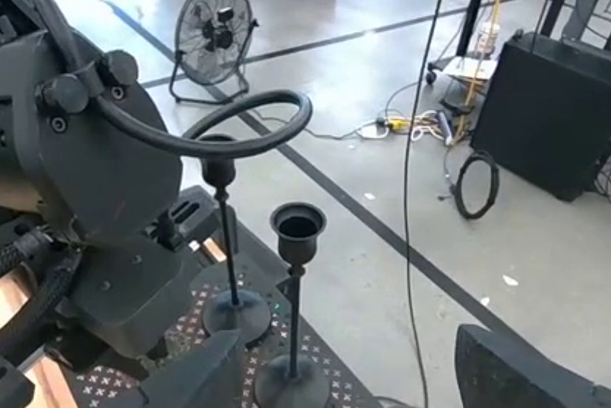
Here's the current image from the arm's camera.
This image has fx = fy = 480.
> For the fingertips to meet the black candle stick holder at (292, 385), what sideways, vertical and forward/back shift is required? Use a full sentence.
The hand-frame displacement from the fingertips to the black candle stick holder at (292, 385) is 27 mm left, 191 mm down and 259 mm forward.
